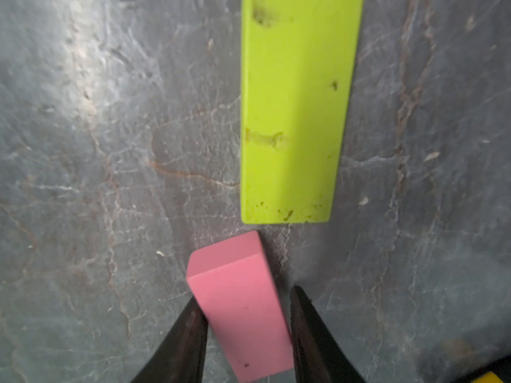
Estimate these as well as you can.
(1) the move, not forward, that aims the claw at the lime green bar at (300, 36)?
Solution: Right 0.013 m, then up 0.095 m.
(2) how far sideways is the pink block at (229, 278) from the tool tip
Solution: Left 0.007 m.
